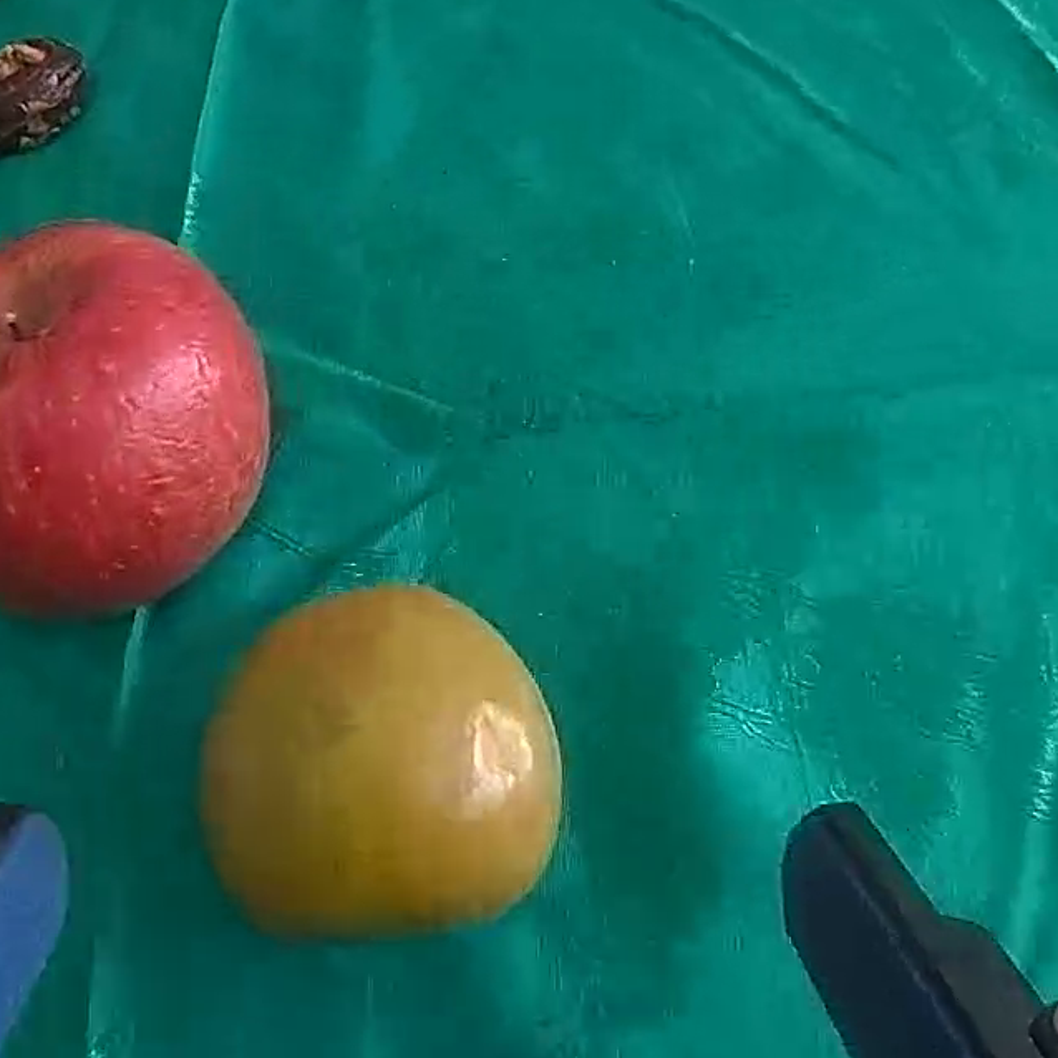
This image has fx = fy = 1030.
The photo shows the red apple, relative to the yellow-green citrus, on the left.
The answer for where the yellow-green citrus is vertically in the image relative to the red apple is down.
